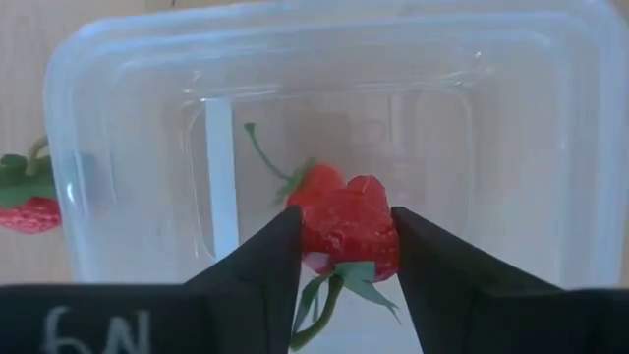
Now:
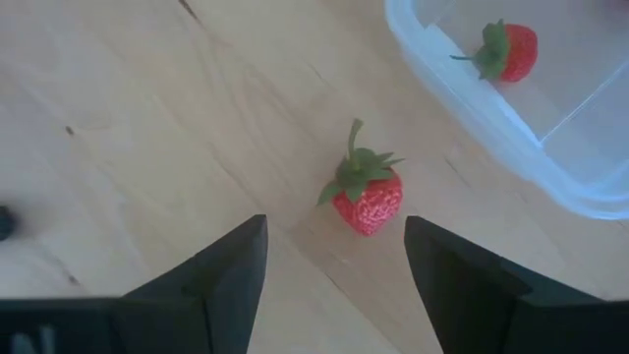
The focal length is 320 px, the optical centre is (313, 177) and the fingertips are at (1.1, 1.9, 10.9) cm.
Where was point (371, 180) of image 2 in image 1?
[37, 197]
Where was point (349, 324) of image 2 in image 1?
out of view
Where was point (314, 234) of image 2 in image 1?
out of view
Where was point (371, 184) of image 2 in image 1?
[35, 199]
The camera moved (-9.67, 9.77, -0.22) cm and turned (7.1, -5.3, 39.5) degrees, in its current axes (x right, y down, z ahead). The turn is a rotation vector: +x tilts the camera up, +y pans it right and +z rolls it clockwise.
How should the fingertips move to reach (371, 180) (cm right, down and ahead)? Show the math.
In image 1: (37, 197)
Lens distortion: small
With the camera's turn undone = (37, 197) rotated by (-7.1, 5.3, -39.5) degrees = (157, 392)
Parallax in x = 157 − 371 = -214 px
Pixels from centre = 157 − 313 = -156 px
Depth = (focal length × move right − pixels from centre × move ahead) / parallax = (320 × (-9.67) − (-156) × (-0.22)) / (-214) = (-3094.4 − 34.32) / (-214) = -3128.72 / (-214) = 14.6 cm
Right of the camera = (x − centre x) × depth / focal length = (371 − 313) × 14.6 / 320 = 2.6 cm
Down from the camera = (y − centre y) × depth / focal length = (180 − 177) × 14.6 / 320 = 0.1 cm
From the fingertips = (right, down, depth) − fingertips = (2.6, 0.1, 14.6) − (1.1, 1.9, 10.9) = (1.5, -1.8, 3.7) cm
Between the fingers? no
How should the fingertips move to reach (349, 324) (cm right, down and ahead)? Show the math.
In image 1: out of view, so can't triangulate
Depth ≈ 16.3 cm
Right of the camera = (x − centre x) × depth / focal length = (349 − 313) × 16.3 / 320 = 1.8 cm
Down from the camera = (y − centre y) × depth / focal length = (324 − 177) × 16.3 / 320 = 7.5 cm
From the fingertips = (right, down, depth) − fingertips = (1.8, 7.5, 16.3) − (1.1, 1.9, 10.9) = (0.7, 5.6, 5.4) cm
Between the fingers? no
